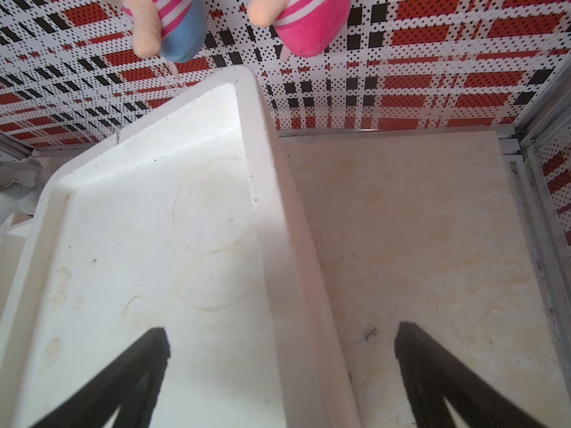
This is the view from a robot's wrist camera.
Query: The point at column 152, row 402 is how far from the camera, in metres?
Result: 0.085 metres
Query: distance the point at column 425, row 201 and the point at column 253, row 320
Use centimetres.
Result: 36.1 centimetres
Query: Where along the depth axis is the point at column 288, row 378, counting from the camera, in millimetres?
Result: 95 millimetres
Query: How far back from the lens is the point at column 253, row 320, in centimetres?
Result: 13.0 centimetres
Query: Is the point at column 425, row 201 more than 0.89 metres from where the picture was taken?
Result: no
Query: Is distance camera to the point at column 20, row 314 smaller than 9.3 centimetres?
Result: no
